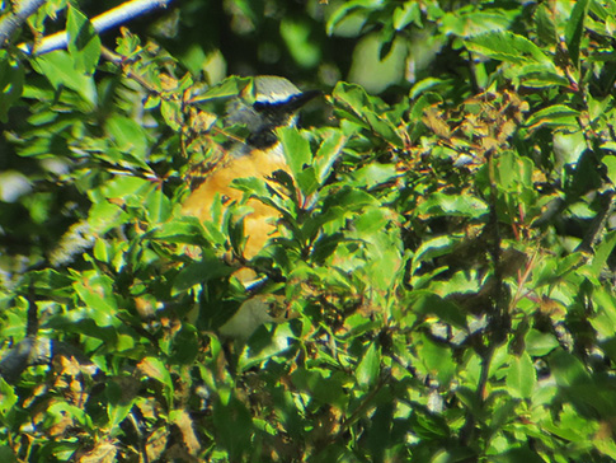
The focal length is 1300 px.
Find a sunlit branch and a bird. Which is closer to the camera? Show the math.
Sunlit branch: pixel (131, 5), depth: about 44.7 cm
Bird: pixel (250, 164), depth: about 50.2 cm
Compare the depths: 44.7 < 50.2
Answer: sunlit branch
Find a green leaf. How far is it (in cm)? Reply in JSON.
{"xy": [507, 47], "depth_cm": 42.7}
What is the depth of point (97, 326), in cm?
38.4
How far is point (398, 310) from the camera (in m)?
0.358
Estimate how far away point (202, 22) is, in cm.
52.4
